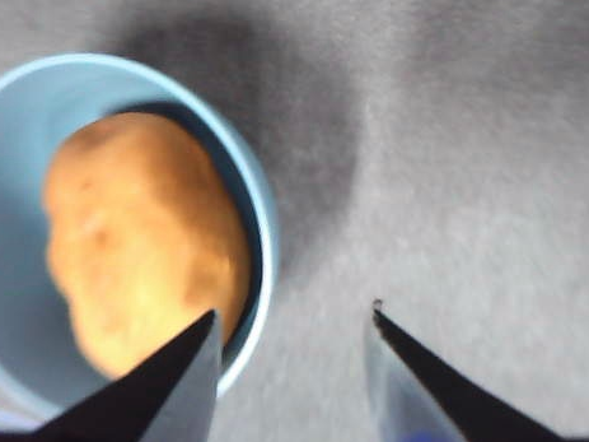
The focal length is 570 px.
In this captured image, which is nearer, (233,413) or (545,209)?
(545,209)

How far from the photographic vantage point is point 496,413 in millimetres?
88

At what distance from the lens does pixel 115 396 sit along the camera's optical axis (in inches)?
3.54

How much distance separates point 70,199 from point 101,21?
0.082 m

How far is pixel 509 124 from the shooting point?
19.9cm

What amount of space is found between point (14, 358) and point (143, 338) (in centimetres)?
5.8

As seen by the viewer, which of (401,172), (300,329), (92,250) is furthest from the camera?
(300,329)

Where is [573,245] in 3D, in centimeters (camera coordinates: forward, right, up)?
(20.0, 9.7, -0.8)

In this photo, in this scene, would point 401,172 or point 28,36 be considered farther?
point 28,36

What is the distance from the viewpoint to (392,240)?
0.216 metres

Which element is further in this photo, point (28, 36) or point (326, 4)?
point (28, 36)

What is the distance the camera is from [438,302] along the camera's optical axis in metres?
0.216

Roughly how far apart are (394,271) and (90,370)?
0.120 metres

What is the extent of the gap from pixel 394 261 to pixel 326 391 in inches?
2.43

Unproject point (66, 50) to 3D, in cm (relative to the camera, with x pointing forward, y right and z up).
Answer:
(23.7, -9.4, 7.0)

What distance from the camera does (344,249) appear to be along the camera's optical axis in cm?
22.2

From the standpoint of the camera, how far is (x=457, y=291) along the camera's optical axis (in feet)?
0.700

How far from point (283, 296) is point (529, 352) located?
0.311 ft

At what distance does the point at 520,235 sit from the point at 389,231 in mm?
46

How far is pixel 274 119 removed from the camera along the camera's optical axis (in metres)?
0.220

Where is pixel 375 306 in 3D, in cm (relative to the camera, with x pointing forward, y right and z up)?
(22.3, 3.2, -3.3)

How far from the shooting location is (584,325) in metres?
0.204

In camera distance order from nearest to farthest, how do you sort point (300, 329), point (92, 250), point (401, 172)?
point (92, 250)
point (401, 172)
point (300, 329)
